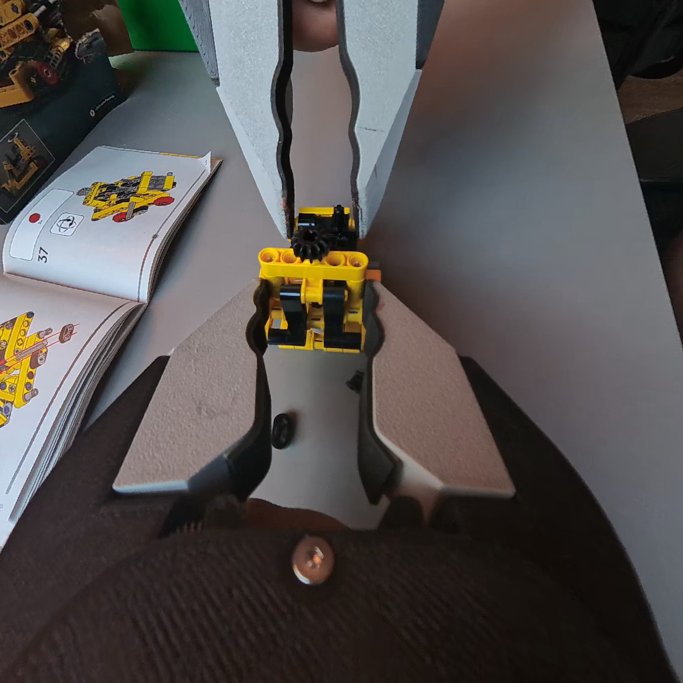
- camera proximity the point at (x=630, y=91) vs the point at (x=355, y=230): point at (x=355, y=230)
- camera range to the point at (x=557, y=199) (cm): 21.1
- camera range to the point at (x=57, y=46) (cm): 19.9
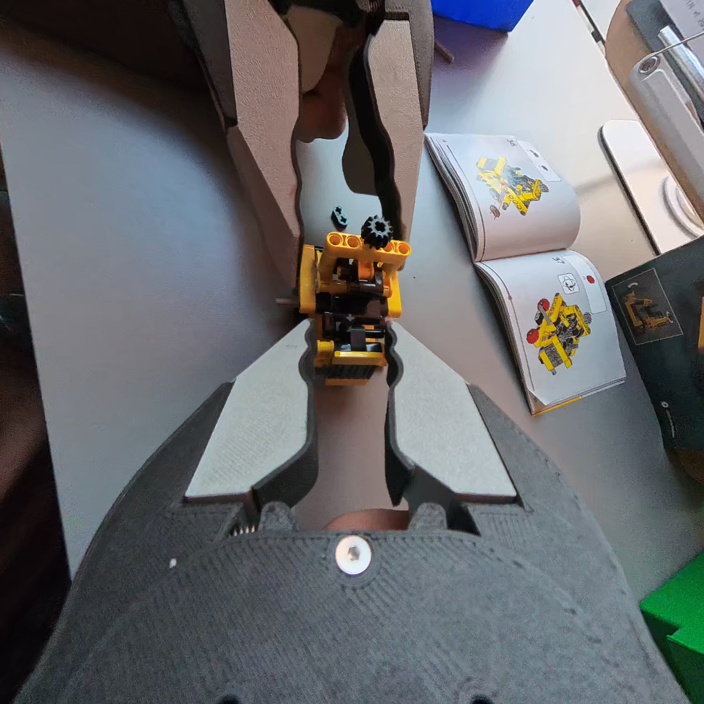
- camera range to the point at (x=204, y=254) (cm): 17.7
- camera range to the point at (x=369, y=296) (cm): 14.1
